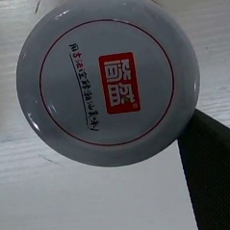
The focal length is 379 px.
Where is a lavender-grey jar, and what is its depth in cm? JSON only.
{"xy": [108, 80], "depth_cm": 12.1}
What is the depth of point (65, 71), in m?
0.122
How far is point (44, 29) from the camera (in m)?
0.121
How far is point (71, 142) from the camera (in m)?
0.129
